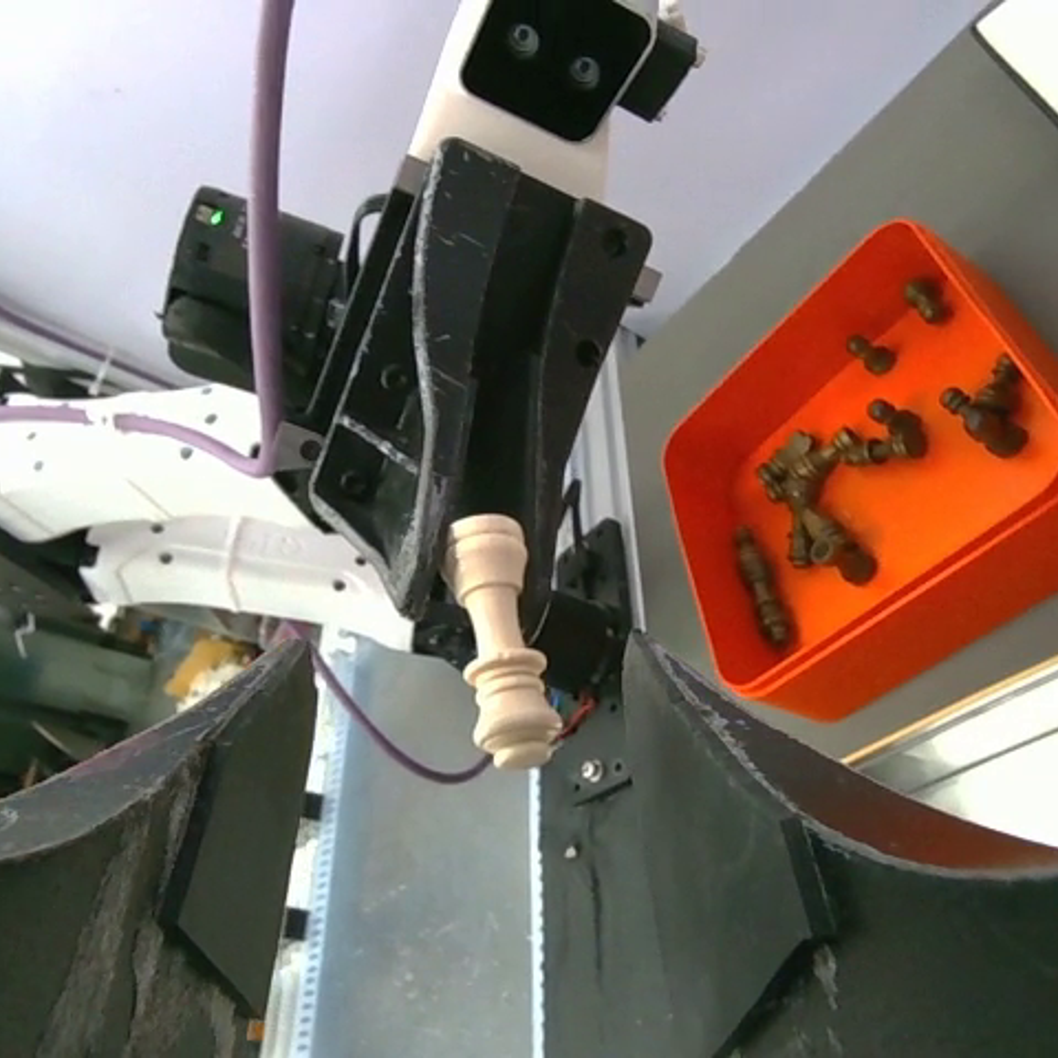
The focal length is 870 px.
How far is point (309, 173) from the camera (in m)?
0.64
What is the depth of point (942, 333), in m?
0.44
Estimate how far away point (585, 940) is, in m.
0.51
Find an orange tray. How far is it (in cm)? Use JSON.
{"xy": [931, 605], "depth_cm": 34.9}
